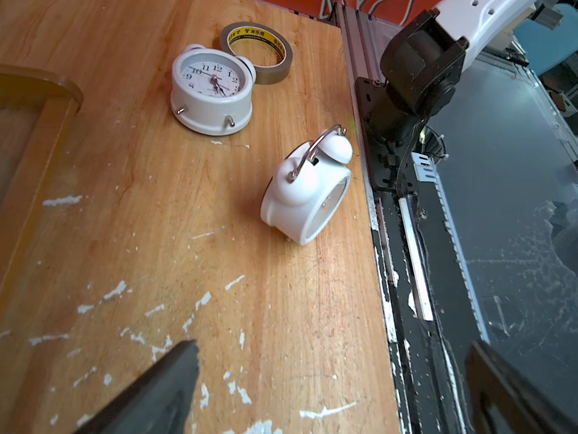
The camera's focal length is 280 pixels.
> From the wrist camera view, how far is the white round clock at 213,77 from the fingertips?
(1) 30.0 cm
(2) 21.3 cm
1
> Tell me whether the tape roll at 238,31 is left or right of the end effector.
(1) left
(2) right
1
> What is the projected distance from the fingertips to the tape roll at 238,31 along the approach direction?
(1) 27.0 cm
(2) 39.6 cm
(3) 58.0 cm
2
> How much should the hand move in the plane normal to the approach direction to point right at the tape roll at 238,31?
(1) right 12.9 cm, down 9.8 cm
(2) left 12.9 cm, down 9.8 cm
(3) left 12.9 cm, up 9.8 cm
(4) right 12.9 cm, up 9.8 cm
3
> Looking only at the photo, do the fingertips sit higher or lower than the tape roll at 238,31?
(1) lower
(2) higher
1
